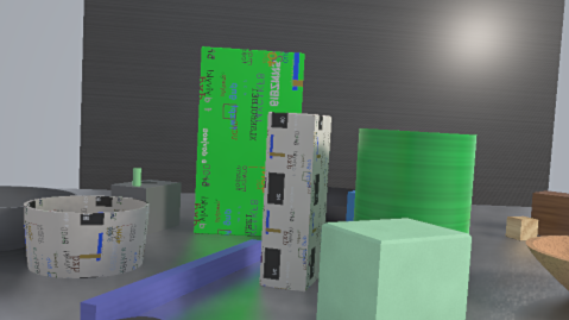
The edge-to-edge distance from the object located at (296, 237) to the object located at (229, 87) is 12.1 cm.
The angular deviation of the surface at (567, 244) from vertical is 38 degrees.
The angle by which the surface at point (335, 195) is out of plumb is 62 degrees.
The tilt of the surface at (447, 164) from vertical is 0 degrees.
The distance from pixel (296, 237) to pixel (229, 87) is 21.3 cm.
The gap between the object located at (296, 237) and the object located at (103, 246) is 9.2 cm.
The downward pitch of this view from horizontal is 4 degrees.
